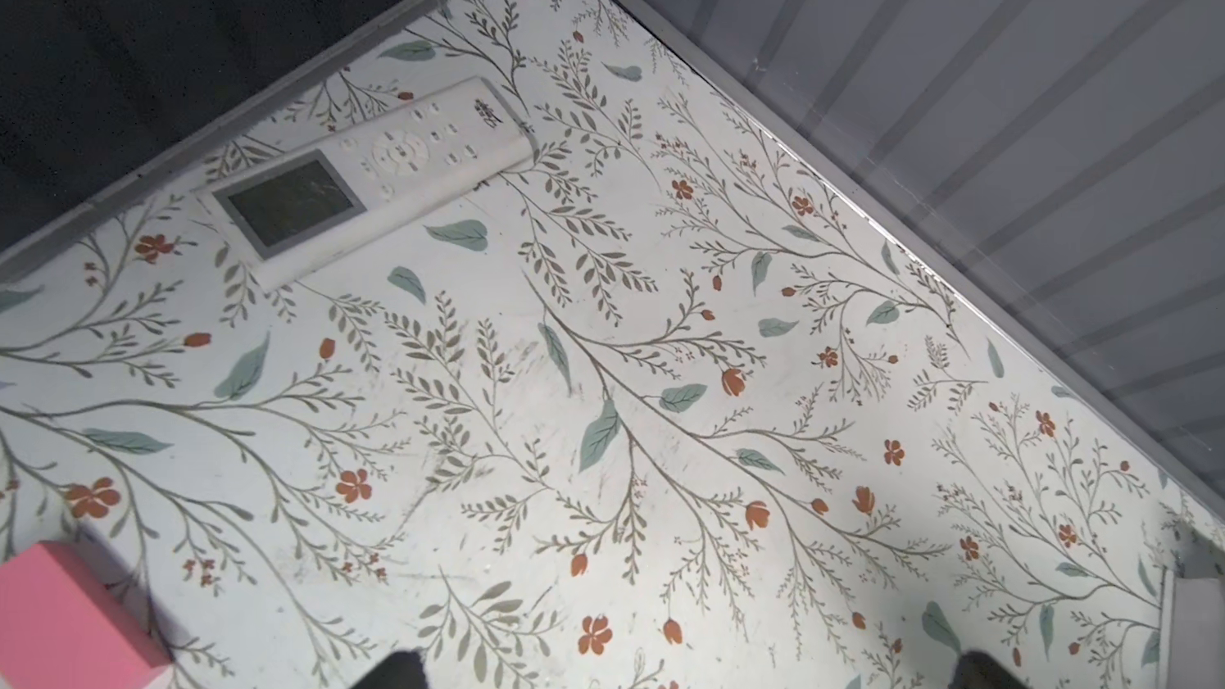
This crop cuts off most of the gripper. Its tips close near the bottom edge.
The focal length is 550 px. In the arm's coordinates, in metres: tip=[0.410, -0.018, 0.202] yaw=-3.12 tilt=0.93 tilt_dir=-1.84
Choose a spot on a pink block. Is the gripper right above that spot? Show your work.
Pink block: at (58, 642)
Going straight down, the gripper lands at: (540, 640)
Gap right in the image ≈ -0.166 m
Gap up in the image ≈ 0.002 m
Image right, in the arm's axes = (cos(yaw), sin(yaw)) = (cos(-3.12), sin(-3.12)) = (-1.000, -0.022)
Image up, in the arm's axes = (-sin(yaw), cos(yaw)) = (0.022, -1.000)
Move = gap right × image right + gap up × image up = -0.166 × (-1.000, -0.022) + 0.002 × (0.022, -1.000) = (0.166, 0.002) m
Target = tip + move = (0.410, -0.018) + (0.166, 0.002) = (0.576, -0.016) m
Distance to move = √(0.166² + 0.002²) = 0.166 m
Lined up (within 0.02 m)? 0.166 ≥ 0.02, so no
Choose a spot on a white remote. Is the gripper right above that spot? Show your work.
White remote: at (376, 173)
Going straight down, the gripper lands at: (540, 640)
Gap right in the image ≈ -0.106 m
Gap up in the image ≈ 0.203 m
Image right, in the arm's axes = (cos(yaw), sin(yaw)) = (cos(-3.12), sin(-3.12)) = (-1.000, -0.022)
Image up, in the arm's axes = (-sin(yaw), cos(yaw)) = (0.022, -1.000)
Move = gap right × image right + gap up × image up = -0.106 × (-1.000, -0.022) + 0.203 × (0.022, -1.000) = (0.110, -0.201) m
Target = tip + move = (0.410, -0.018) + (0.110, -0.201) = (0.520, -0.219) m
Distance to move = √(0.110² + (-0.201)²) = 0.229 m
Lined up (within 0.02 m)? 0.229 ≥ 0.02, so no
